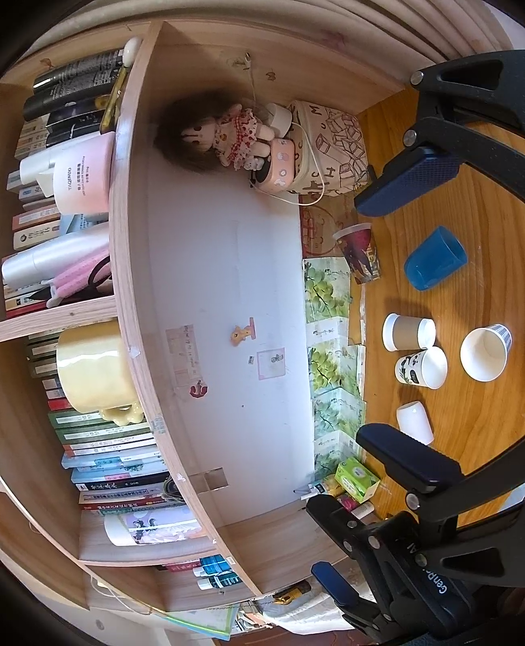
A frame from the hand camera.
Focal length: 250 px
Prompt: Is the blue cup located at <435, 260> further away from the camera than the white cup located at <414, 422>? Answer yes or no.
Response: no

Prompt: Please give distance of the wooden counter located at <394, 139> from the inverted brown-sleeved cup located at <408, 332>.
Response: approx. 38.2 cm

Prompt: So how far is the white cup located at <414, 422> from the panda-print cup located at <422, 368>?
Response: approx. 13.4 cm

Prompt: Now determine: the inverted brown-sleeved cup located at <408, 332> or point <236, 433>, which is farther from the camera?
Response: point <236, 433>

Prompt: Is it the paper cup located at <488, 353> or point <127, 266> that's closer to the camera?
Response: point <127, 266>

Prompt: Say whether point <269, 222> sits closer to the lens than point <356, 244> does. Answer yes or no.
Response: no

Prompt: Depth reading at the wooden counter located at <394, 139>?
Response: approx. 36.5 cm

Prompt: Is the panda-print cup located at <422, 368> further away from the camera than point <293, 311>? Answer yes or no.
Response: no

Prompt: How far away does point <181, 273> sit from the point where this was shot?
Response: approx. 46.2 cm

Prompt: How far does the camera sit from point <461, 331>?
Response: approx. 34.4 cm

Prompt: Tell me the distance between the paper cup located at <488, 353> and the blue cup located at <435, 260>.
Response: approx. 17.2 cm

